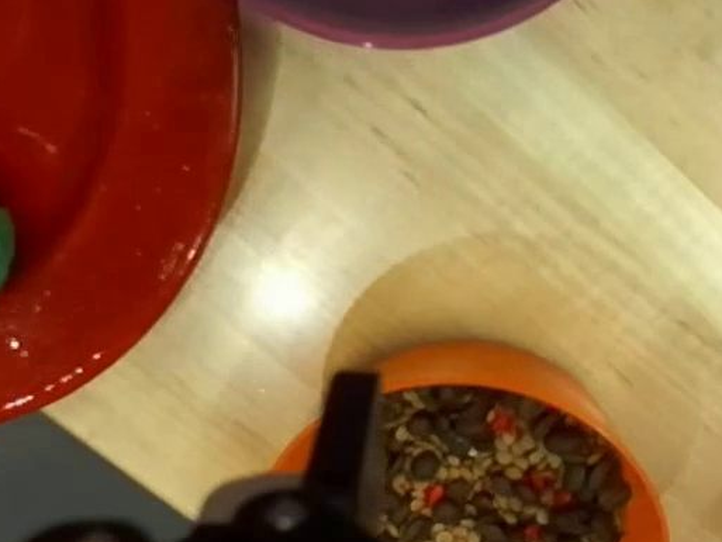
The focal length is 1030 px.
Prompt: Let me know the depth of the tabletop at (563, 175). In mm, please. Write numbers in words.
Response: two hundred ninety-five millimetres

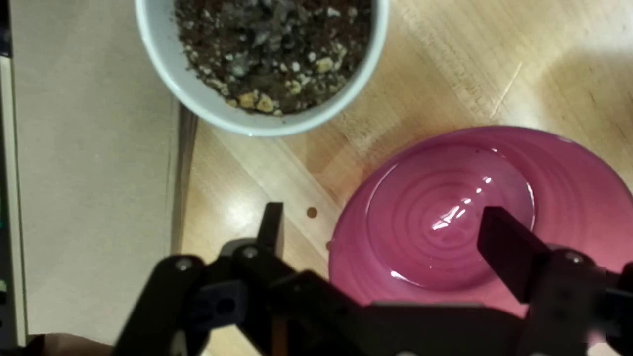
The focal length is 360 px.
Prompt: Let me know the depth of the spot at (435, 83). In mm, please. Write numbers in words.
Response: one hundred sixty-nine millimetres

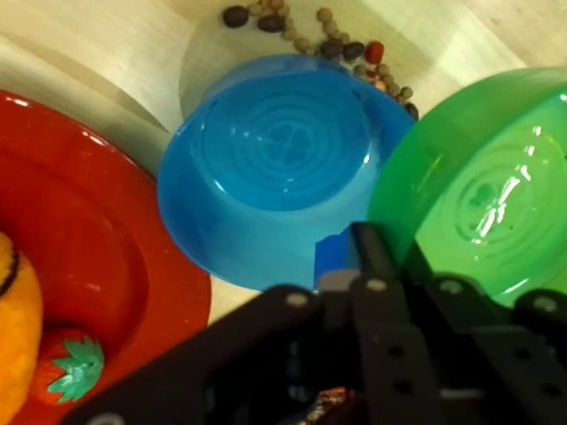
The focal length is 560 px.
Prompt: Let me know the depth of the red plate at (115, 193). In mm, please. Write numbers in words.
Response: two hundred sixty-four millimetres

